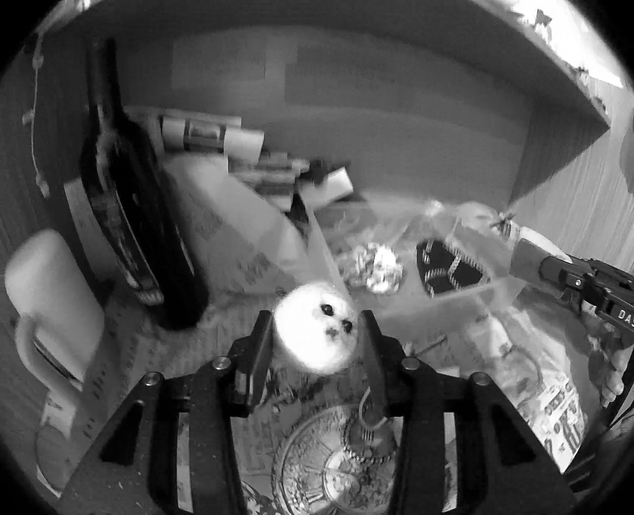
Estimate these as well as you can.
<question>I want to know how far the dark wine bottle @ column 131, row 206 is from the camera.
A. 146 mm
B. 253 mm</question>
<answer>A</answer>
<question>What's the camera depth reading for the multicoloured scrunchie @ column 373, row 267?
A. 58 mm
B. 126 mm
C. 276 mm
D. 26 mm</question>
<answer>C</answer>
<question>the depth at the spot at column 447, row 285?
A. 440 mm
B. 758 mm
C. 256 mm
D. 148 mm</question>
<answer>C</answer>
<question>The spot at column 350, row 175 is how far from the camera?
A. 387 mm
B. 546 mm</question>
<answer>A</answer>
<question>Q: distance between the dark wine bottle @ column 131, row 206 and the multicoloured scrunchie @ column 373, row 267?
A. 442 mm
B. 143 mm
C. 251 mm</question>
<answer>C</answer>
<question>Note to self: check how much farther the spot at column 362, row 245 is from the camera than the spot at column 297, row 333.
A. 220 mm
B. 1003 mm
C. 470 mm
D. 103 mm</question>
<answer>A</answer>
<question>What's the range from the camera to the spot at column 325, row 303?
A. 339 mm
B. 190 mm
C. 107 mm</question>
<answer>C</answer>
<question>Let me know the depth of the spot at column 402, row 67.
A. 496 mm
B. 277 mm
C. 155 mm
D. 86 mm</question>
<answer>B</answer>
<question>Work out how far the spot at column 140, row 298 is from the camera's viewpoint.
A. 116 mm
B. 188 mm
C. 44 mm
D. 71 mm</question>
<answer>B</answer>
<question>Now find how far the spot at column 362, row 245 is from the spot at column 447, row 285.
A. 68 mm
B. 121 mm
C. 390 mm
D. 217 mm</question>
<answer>B</answer>
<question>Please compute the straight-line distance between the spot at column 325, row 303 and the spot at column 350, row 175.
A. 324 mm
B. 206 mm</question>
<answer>A</answer>
